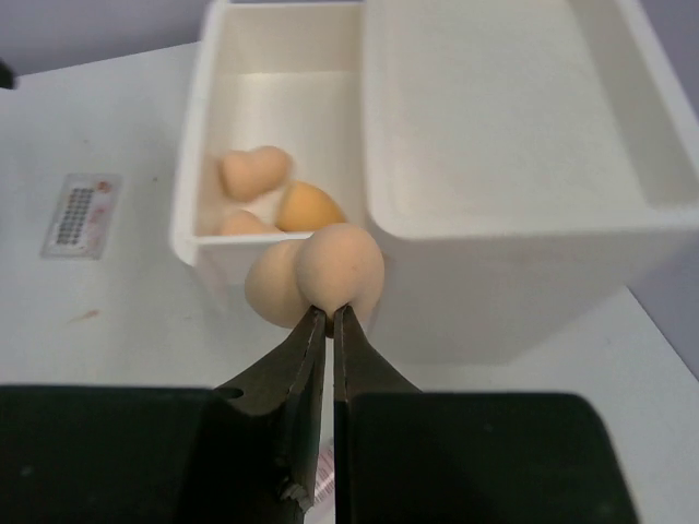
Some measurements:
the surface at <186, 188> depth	259 millimeters
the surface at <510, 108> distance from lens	295 millimeters
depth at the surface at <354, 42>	385 millimeters
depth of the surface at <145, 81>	615 millimeters
